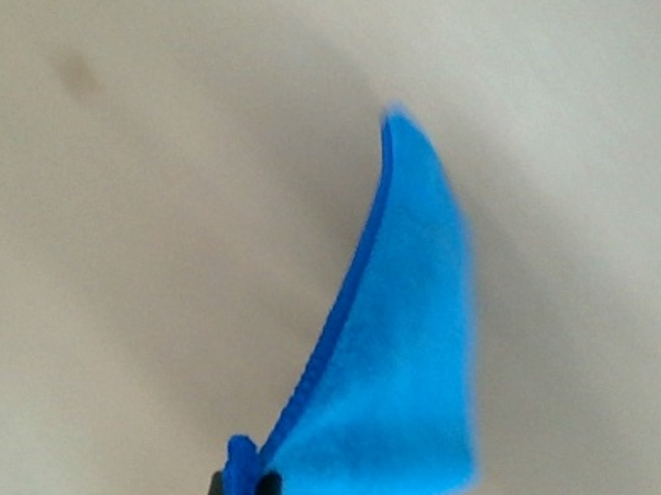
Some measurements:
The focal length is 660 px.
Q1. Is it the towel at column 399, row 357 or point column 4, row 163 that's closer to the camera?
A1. The towel at column 399, row 357 is closer to the camera.

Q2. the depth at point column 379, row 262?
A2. About 25.2 cm.

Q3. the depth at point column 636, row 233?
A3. Roughly 39.7 cm from the viewpoint.

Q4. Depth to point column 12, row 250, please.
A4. It's 48.8 cm away.

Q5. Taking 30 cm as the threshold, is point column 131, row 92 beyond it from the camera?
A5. Yes

